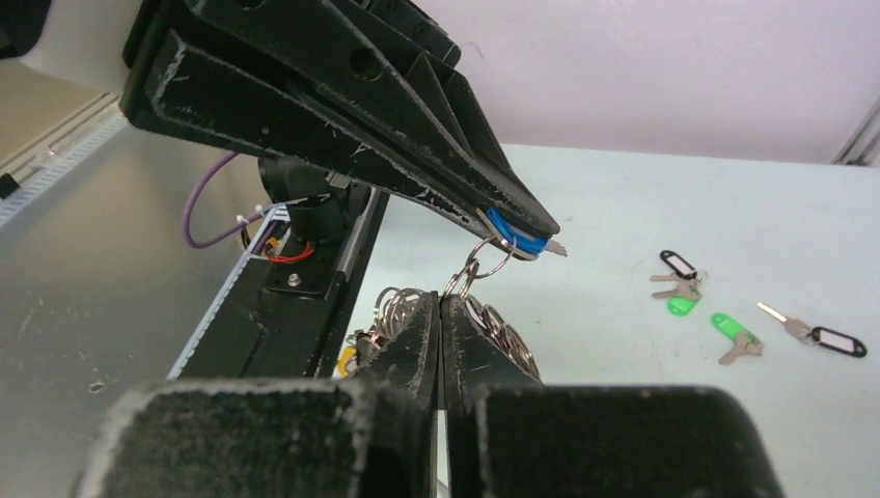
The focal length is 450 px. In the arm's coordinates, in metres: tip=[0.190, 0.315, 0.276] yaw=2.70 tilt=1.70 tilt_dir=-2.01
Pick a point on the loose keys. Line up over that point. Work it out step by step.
Loose keys: pixel (732, 330)
Going straight down, the gripper lands: below the image
Gap right in the image ≈ 0.298 m
Gap up in the image ≈ 0.175 m
Image right, in the arm's axes = (cos(yaw), sin(yaw)) = (cos(2.70), sin(2.70)) = (-0.904, 0.427)
Image up, in the arm's axes = (-sin(yaw), cos(yaw)) = (-0.427, -0.904)
Move = gap right · image right + gap up · image up = 0.298 · (-0.904, 0.427) + 0.175 · (-0.427, -0.904) = (-0.344, -0.031) m
New position = tip + move = (0.190, 0.315) + (-0.344, -0.031) = (-0.154, 0.284) m
Length of the move = √((-0.344)² + (-0.031)²) = 0.345 m
Already lined up (within 0.02 m)? 0.345 ≥ 0.02, so no
